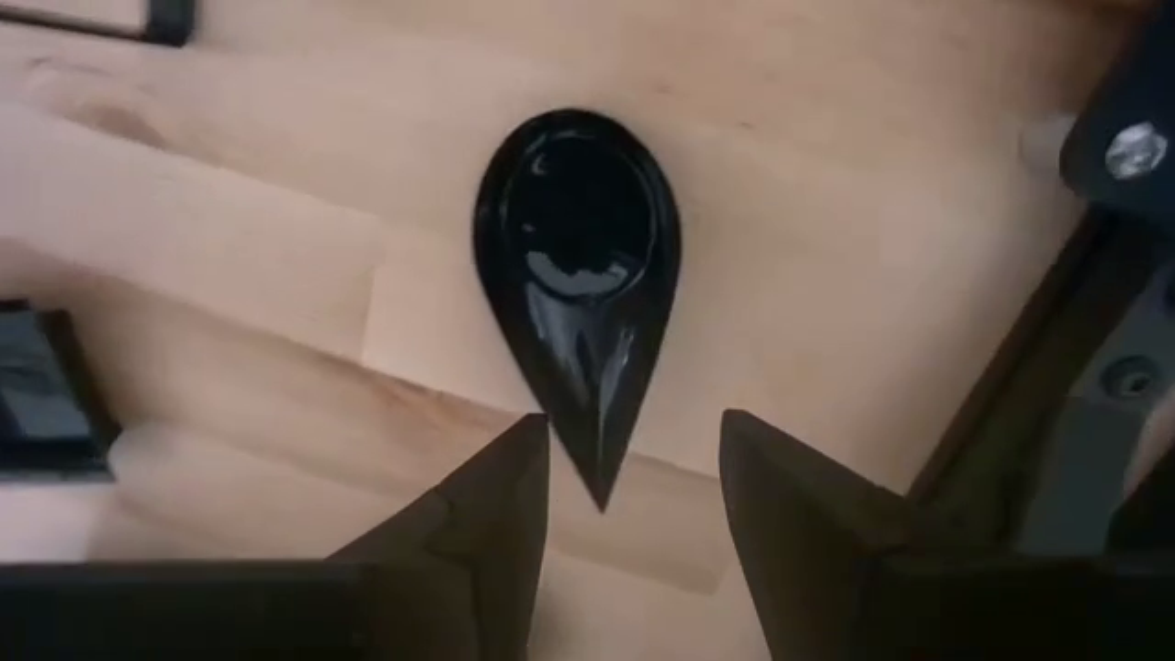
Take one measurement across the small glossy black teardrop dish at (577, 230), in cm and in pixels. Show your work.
True size ≈ 4.5 cm
Edges: (506, 341), (677, 265)
Apparent size = √((677 - 506)² + (341 - 265)²) = 187 px
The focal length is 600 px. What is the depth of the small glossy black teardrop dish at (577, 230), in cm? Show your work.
Distance = focal length · true size / apparent size = 600 · 4.5 / 187 = 14.4 cm
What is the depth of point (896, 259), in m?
0.144
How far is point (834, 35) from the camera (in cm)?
12.7
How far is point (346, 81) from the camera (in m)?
0.144
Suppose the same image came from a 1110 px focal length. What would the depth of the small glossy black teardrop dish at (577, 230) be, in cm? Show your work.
Distance = focal length · true size / apparent size = 1110 · 4.5 / 187 = 26.7 cm
